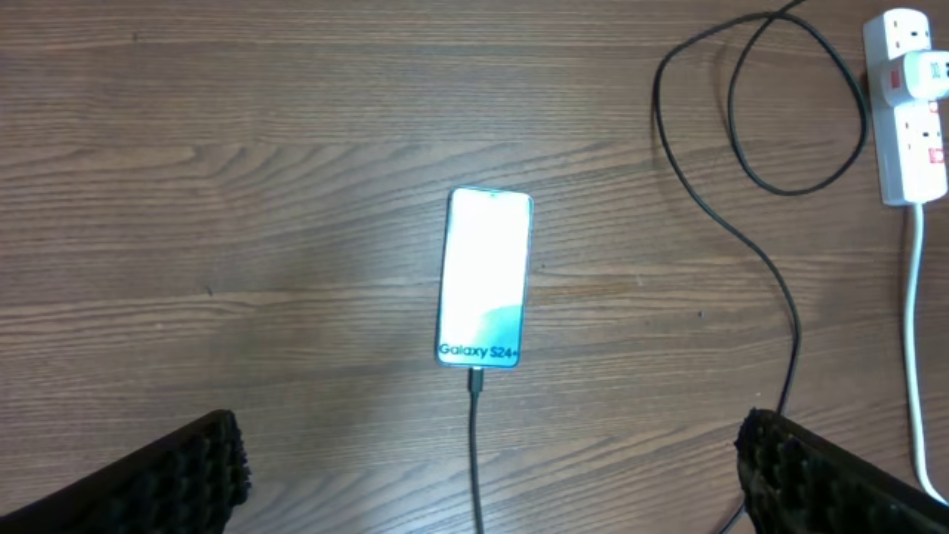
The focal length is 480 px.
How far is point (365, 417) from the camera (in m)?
0.417
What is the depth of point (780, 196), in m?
0.505
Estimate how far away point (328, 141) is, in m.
0.419
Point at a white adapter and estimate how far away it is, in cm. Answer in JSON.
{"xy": [908, 128], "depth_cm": 50.7}
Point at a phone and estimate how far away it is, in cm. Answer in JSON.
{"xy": [485, 260], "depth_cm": 43.4}
